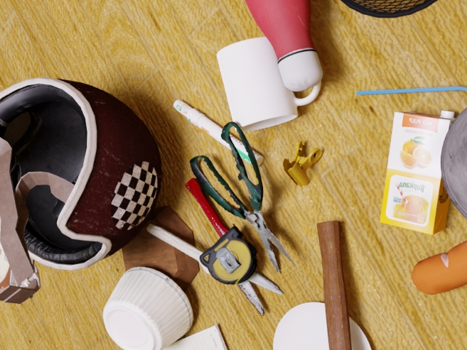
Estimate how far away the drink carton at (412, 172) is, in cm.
66.8
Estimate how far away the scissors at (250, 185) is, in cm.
78.8
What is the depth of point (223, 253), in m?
0.815
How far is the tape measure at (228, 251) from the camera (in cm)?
78.8
